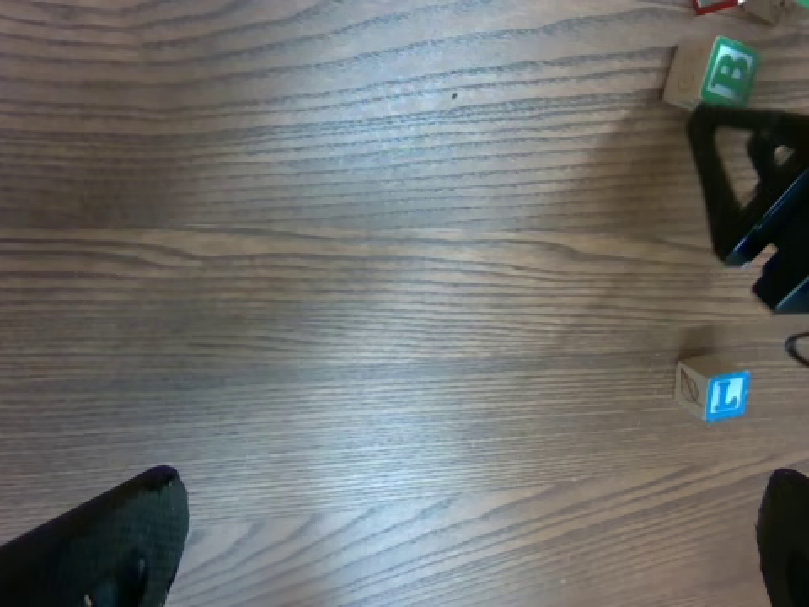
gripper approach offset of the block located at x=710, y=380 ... 203 millimeters.
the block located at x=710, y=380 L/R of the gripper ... Right.
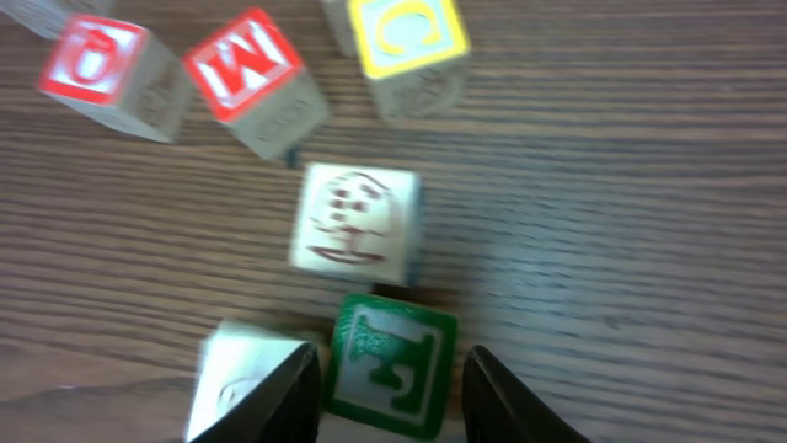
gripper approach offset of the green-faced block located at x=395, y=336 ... 5 millimeters.
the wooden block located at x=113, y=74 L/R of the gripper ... Left.
